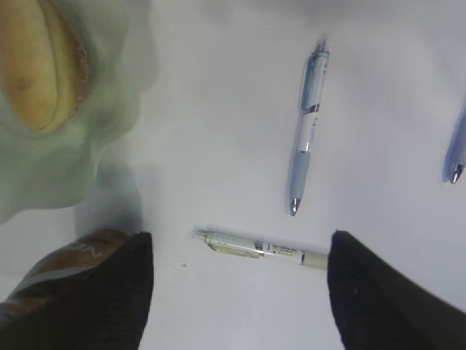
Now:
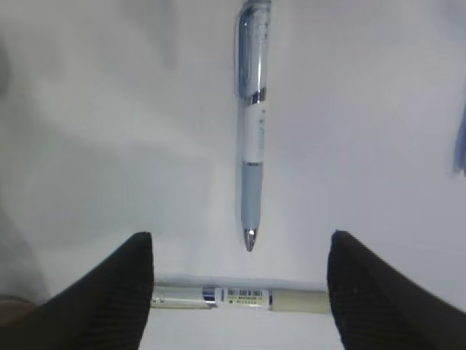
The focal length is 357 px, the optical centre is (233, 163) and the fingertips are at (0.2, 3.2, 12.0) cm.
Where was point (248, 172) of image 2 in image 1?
[299, 157]
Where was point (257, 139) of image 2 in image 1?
[309, 136]
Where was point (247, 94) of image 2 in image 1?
[306, 107]
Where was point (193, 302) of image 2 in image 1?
[246, 250]
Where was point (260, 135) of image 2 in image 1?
[311, 133]
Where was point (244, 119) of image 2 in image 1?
[302, 122]
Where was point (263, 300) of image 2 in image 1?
[297, 254]
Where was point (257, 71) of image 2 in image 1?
[315, 93]
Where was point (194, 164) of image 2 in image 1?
[262, 149]
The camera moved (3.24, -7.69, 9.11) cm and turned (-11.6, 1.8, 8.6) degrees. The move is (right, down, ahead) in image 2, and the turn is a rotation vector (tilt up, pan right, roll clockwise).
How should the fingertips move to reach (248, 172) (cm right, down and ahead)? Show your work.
Same point in image 1: (299, 157)
Lens distortion: small
Without the rotation = (299, 157) rotated by (11.6, -1.8, -8.6) degrees = (282, 75)
Parallax in y = 75 - 172 = -97 px
Pixels from centre = 75 - 163 = -88 px
Depth = (focal length * move down - pixels from centre * move ahead) / parallax = (357 * (-7.69) - (-88) * 9.11) / (-97) = (-2745.33 - (-801.68)) / (-97) = -1943.65 / (-97) = 20.0 cm
Right of the camera = (x - centre x) * depth / focal length = (248 - 233) * 20.0 / 357 = 0.8 cm
Down from the camera = (y - centre y) * depth / focal length = (172 - 163) * 20.0 / 357 = 0.5 cm
Offset = (right, down, depth) - fingertips = (0.8, 0.5, 20.0) - (0.2, 3.2, 12.0) = (0.6, -2.7, 8.0) cm
Would closing now pinch that exact spot? no
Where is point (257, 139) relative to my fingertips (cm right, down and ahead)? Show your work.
Same point in image 1: (309, 136)
Lens distortion: small
Without the rotation = (309, 136) rotated by (11.6, -1.8, -8.6) degrees = (290, 51)
Parallax in y = 51 - 139 = -88 px
Pixels from centre = 51 - 163 = -112 px
Depth = (focal length * move down - pixels from centre * move ahead) / parallax = (357 * (-7.69) - (-112) * 9.11) / (-88) = (-2745.33 - (-1020.32)) / (-88) = -1725.01 / (-88) = 19.6 cm
Right of the camera = (x - centre x) * depth / focal length = (257 - 233) * 19.6 / 357 = 1.3 cm
Down from the camera = (y - centre y) * depth / focal length = (139 - 163) * 19.6 / 357 = -1.3 cm
Offset = (right, down, depth) - fingertips = (1.3, -1.3, 19.6) - (0.2, 3.2, 12.0) = (1.1, -4.5, 7.6) cm
Would closing now pinch that exact spot? no
